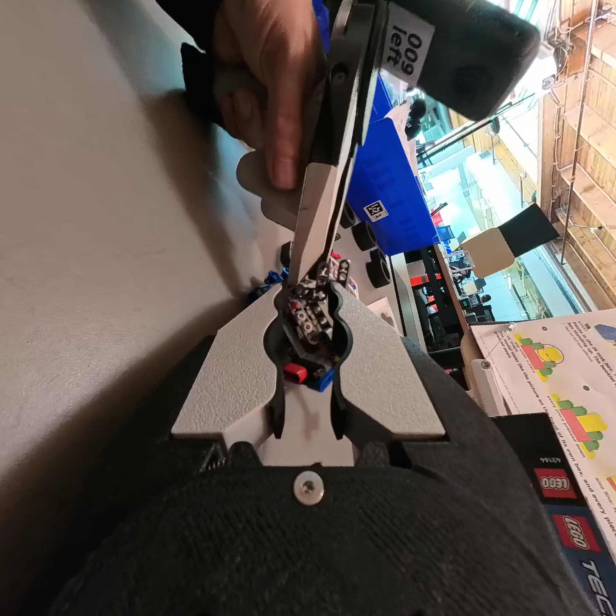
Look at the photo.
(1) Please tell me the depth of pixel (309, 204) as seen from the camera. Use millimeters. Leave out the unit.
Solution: 134
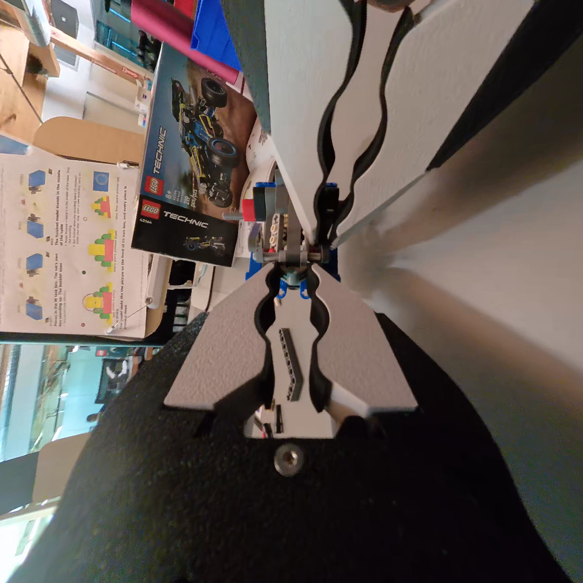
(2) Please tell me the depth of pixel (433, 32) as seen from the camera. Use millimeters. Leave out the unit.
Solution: 62
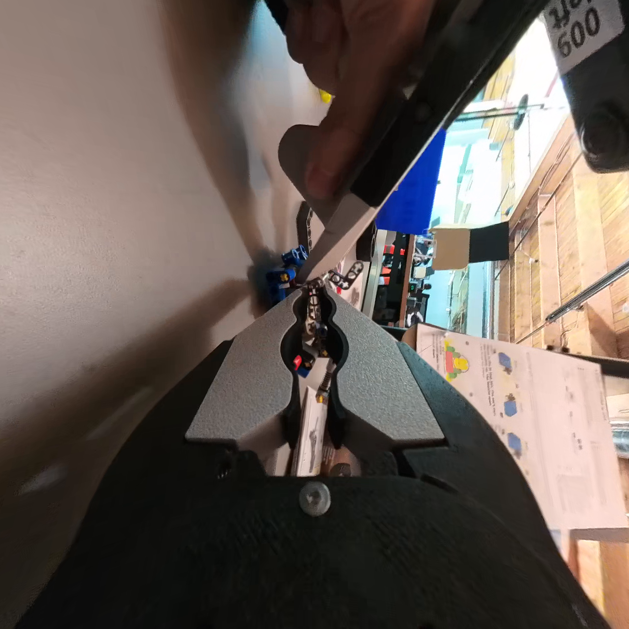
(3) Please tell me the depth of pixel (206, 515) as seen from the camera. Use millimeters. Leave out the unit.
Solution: 47
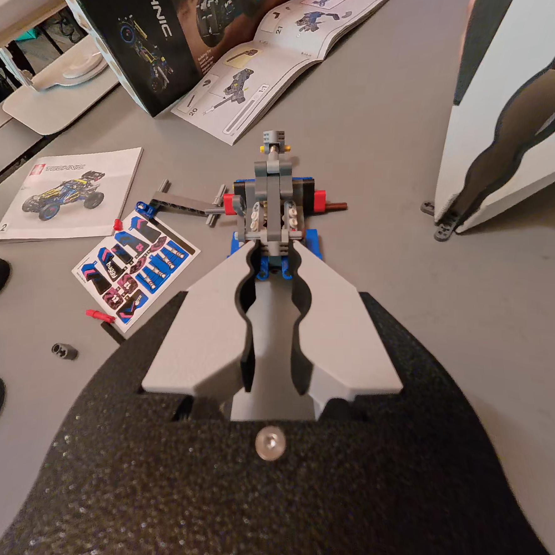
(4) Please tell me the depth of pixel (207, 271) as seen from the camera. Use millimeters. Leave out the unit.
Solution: 185
